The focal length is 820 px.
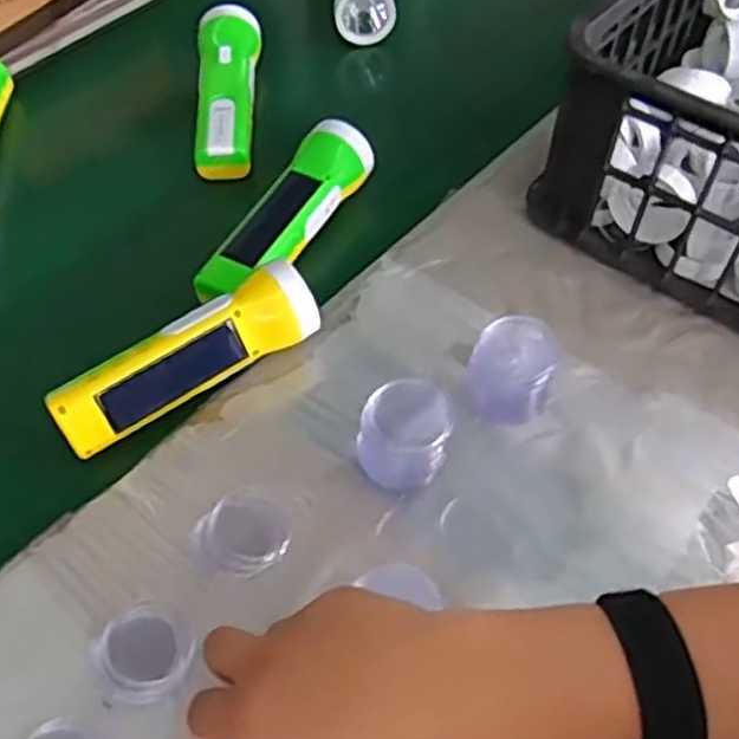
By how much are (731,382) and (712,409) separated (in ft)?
0.087

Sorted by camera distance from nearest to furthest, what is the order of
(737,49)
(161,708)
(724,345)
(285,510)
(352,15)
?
(161,708)
(285,510)
(724,345)
(737,49)
(352,15)

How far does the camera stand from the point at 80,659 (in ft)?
1.321

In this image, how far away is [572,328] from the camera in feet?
1.783

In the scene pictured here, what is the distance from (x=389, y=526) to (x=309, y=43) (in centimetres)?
85.6

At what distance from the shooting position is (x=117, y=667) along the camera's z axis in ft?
1.279

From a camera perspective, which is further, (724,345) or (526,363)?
(724,345)

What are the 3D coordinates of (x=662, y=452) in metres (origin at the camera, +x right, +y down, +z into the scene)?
(0.170, 0.048, 0.487)

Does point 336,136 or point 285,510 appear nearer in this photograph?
point 285,510

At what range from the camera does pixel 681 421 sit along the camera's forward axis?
500 mm

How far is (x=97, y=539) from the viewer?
17.28 inches

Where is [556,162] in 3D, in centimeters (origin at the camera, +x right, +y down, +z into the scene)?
(12.6, -14.0, 56.6)

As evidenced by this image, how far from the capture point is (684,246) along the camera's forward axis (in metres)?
0.550

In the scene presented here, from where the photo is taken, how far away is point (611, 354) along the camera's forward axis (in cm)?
53.5

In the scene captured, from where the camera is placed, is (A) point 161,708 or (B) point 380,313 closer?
(A) point 161,708

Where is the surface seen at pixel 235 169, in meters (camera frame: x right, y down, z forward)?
(-0.102, -0.152, 0.628)

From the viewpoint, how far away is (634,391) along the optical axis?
0.520 m

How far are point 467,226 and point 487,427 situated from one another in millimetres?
176

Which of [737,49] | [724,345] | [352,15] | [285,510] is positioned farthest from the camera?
[352,15]

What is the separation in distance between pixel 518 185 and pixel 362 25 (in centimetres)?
23.1

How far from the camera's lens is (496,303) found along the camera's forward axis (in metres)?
0.553

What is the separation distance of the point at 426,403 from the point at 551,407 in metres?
0.107

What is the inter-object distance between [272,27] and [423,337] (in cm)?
71.3
